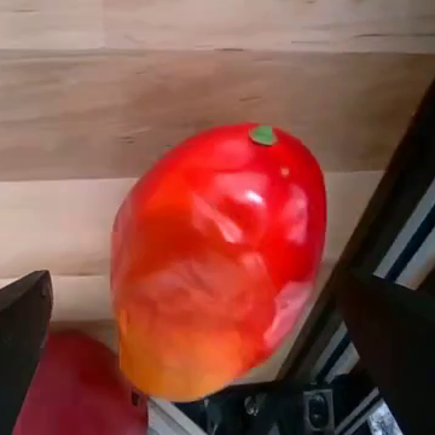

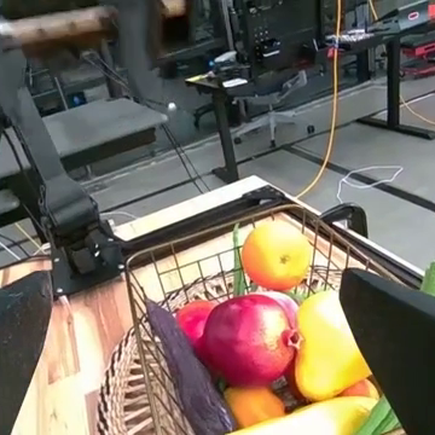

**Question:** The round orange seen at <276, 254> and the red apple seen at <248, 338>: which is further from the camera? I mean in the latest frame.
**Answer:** round orange

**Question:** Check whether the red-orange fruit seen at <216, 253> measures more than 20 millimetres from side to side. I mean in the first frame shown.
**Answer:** yes

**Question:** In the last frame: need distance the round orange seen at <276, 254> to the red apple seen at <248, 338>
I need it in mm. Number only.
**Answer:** 121

